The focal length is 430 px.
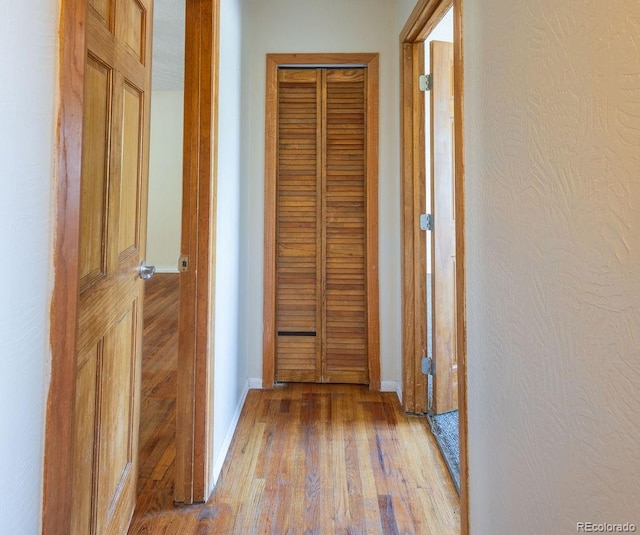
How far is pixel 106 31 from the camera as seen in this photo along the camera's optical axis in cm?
103

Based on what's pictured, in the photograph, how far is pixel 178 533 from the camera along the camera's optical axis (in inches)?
56.7

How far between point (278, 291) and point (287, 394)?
2.06ft

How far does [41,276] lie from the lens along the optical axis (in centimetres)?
67

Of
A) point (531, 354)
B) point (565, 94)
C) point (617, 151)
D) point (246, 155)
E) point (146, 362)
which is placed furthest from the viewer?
point (146, 362)

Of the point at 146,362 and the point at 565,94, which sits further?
the point at 146,362

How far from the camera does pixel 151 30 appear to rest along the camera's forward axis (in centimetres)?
143

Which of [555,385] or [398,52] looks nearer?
[555,385]

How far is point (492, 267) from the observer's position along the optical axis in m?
1.06

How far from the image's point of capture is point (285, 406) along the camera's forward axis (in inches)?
95.9

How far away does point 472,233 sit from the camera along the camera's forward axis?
3.94 feet

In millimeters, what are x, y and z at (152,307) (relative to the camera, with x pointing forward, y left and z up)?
(4602, 1782, -426)

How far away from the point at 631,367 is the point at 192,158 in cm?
145

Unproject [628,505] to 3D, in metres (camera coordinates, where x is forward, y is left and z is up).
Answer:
(0.59, -0.42, -0.32)

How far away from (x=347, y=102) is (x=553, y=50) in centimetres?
203

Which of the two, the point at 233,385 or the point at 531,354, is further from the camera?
the point at 233,385

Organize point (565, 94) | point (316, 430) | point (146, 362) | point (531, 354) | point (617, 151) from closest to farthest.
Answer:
point (617, 151) → point (565, 94) → point (531, 354) → point (316, 430) → point (146, 362)

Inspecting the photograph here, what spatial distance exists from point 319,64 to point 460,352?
2.06 meters

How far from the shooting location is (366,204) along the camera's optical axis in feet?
8.75

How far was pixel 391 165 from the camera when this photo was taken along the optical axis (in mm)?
2613

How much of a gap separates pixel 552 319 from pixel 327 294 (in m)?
1.99

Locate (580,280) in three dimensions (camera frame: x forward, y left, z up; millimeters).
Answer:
(698, -420, -21)

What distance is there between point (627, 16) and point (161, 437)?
7.30 ft
